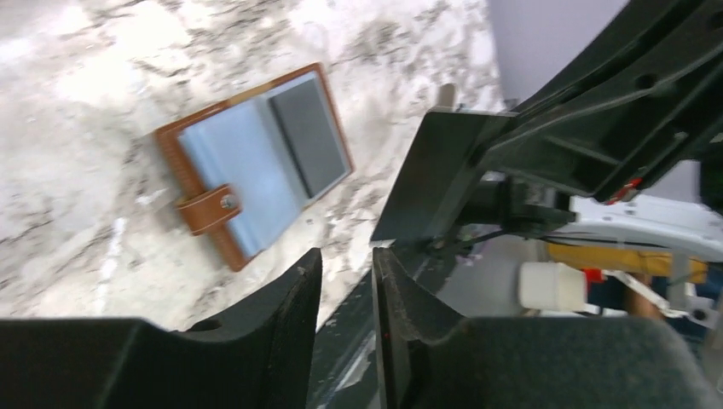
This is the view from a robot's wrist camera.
Q1. What's the range from the camera to the card holder at (257, 155)?
A1. 25.8 centimeters

Q2. If I wanted my jaws lined up with the card holder at (257, 155), how far would I slide sideways?
A2. Left: 6.7 centimeters

